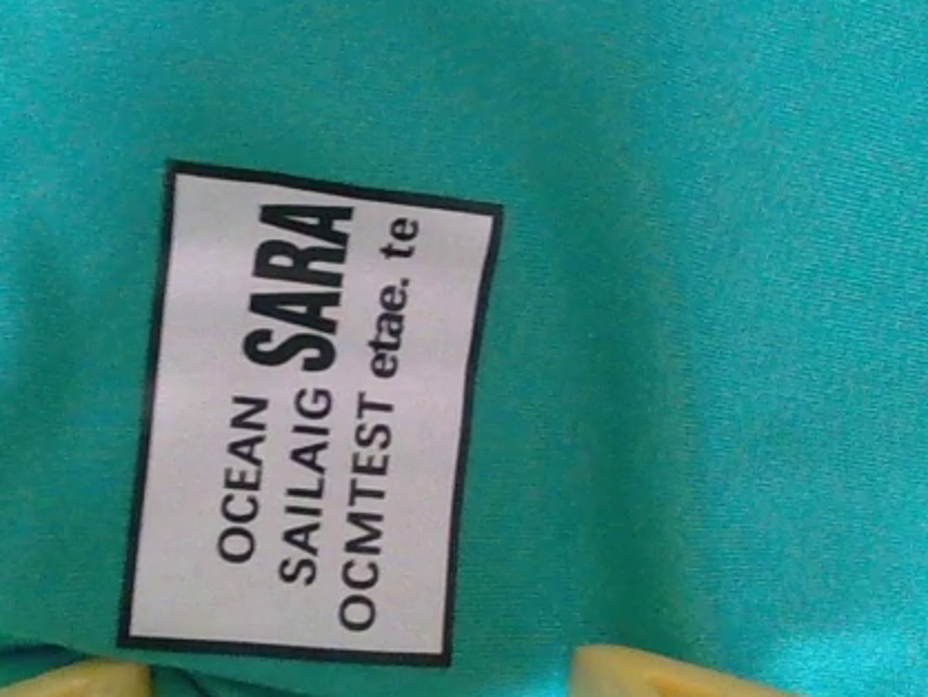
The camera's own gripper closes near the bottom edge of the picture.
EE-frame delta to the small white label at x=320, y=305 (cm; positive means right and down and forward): [-0.5, -3.9, 1.5]
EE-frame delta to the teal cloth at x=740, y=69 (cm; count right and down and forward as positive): [4.0, -6.1, 2.7]
